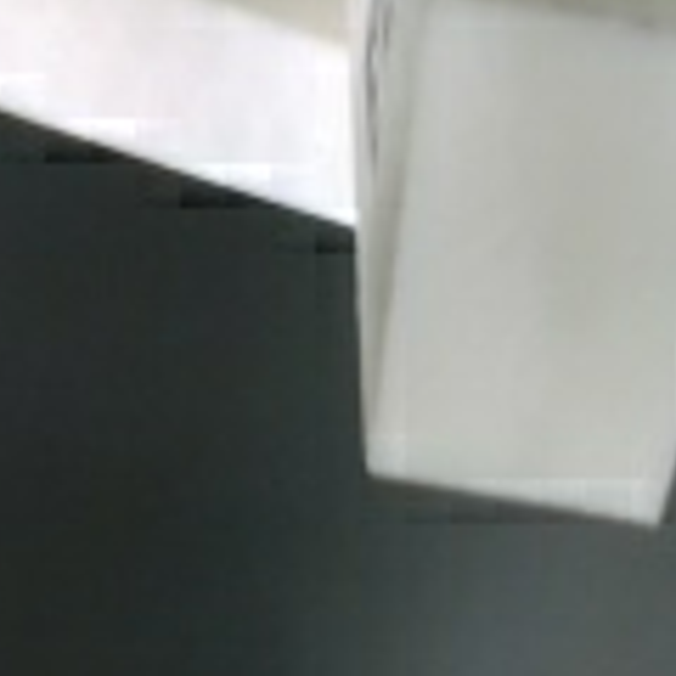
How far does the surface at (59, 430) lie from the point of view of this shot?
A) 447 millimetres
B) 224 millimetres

B)

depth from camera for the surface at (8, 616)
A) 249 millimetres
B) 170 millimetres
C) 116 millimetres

A)

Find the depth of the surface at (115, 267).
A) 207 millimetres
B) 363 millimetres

A)

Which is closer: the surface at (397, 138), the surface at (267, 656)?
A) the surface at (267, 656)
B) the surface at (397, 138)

B)

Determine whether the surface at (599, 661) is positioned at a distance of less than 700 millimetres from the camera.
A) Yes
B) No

A)

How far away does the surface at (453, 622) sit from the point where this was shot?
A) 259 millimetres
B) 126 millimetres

A)

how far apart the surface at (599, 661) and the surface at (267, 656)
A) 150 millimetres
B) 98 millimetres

B)

